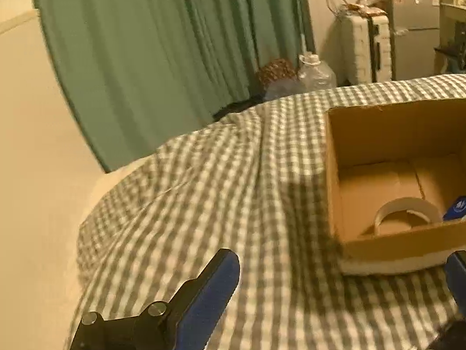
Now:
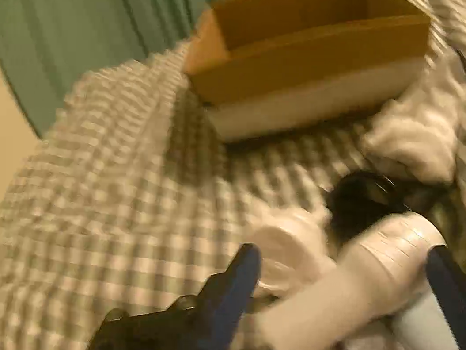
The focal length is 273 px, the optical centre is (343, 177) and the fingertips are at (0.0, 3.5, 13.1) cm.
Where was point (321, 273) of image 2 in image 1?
out of view
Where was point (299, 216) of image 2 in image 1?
out of view
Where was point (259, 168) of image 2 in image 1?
[375, 304]
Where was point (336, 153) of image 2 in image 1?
[437, 294]
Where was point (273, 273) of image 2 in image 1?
out of view
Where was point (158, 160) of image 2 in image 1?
[287, 292]
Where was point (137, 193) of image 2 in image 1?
[276, 329]
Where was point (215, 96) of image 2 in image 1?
[354, 255]
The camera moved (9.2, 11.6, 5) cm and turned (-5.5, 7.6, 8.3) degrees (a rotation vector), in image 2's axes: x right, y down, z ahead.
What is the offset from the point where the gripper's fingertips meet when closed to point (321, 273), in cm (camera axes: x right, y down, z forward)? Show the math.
Same point in image 1: out of view, so can't triangulate
Depth by eye: about 13.3 cm
Right of the camera: about -1.1 cm
Down from the camera: about 4.9 cm
Offset = (right, down, depth) - fingertips = (-1.1, 4.9, 13.3) - (0.0, 3.5, 13.1) = (-1.1, 1.4, 0.2) cm
Between the fingers? maybe
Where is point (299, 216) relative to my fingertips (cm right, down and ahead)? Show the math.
Same point in image 1: out of view, so can't triangulate
Depth by eye: about 15.5 cm
Right of the camera = (x - centre x) * depth / focal length = (299 - 343) * 15.5 / 273 = -2.5 cm
Down from the camera = (y - centre y) * depth / focal length = (216 - 177) * 15.5 / 273 = 2.2 cm
Offset = (right, down, depth) - fingertips = (-2.5, 2.2, 15.5) - (0.0, 3.5, 13.1) = (-2.5, -1.3, 2.4) cm
Between the fingers? no
